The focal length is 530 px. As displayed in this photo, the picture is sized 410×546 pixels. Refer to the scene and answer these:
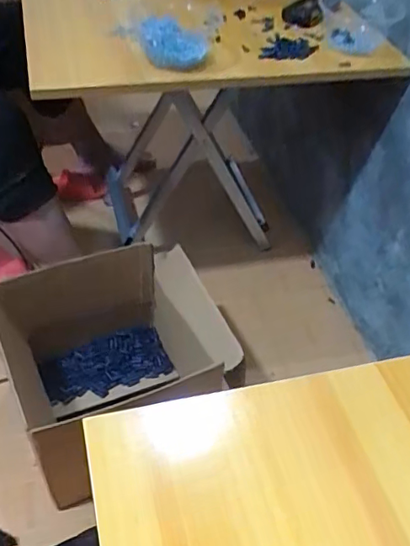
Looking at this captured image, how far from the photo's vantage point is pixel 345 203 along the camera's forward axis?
116.6cm

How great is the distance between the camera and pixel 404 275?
39.63 inches

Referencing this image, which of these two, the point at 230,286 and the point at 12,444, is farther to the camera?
the point at 230,286

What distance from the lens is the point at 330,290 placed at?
3.906ft

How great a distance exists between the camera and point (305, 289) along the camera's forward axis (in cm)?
121.7

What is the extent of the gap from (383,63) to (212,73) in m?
0.278

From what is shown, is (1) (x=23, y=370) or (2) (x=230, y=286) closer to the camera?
(1) (x=23, y=370)

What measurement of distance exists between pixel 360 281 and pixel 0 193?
29.90 inches

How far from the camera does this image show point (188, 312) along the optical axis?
101.8cm

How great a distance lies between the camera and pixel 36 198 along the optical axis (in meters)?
1.096

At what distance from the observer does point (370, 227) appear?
3.557ft

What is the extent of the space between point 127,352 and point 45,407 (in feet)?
0.582

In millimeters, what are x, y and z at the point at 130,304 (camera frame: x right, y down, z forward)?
(-138, 61, 997)

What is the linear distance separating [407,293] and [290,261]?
340mm

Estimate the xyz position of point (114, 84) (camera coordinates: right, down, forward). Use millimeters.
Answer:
(-134, -278, 823)

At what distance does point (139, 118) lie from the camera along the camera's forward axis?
1.631m

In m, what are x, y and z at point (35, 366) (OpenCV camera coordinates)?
(-0.297, 0.165, 0.925)

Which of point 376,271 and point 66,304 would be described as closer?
point 66,304

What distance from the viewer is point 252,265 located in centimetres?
128.7

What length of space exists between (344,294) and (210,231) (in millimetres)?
347

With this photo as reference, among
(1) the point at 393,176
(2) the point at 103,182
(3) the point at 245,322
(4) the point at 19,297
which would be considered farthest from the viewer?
(2) the point at 103,182

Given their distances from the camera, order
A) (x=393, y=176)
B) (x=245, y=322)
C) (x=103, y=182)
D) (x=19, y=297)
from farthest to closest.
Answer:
(x=103, y=182)
(x=245, y=322)
(x=393, y=176)
(x=19, y=297)

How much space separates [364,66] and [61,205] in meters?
0.763
